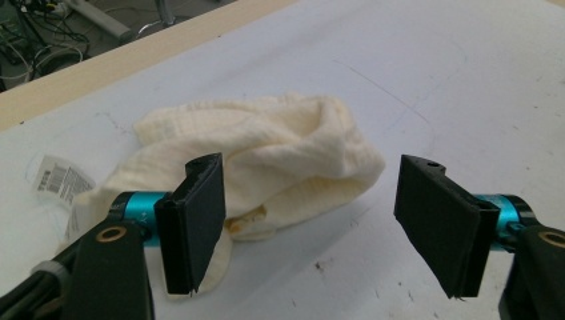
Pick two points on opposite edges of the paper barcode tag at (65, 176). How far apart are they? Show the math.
True size: about 2.5 cm
Edges: (57, 195), (71, 164)
Size in the image = sqrt((71 - 57)^2 + (195 - 164)^2) = 34 px
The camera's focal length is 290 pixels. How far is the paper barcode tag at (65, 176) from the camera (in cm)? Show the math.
Distance = focal length * true size / size in the image = 290 * 2.5 / 34 = 21.3 cm
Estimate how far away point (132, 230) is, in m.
0.067
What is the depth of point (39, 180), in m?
0.198
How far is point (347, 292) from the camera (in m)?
0.179
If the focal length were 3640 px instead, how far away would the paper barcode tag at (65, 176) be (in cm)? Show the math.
Distance = focal length * true size / size in the image = 3640 * 2.5 / 34 = 267.6 cm
